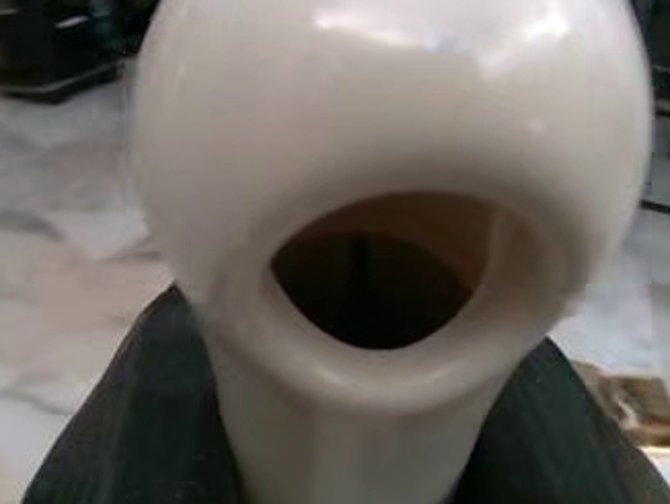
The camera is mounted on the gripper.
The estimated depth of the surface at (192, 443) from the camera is 6 centimetres.
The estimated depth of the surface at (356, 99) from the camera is 6 centimetres.
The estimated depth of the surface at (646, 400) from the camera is 108 centimetres.
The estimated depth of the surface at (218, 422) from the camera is 7 centimetres.
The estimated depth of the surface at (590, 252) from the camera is 7 centimetres.
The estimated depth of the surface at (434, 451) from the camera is 6 centimetres.
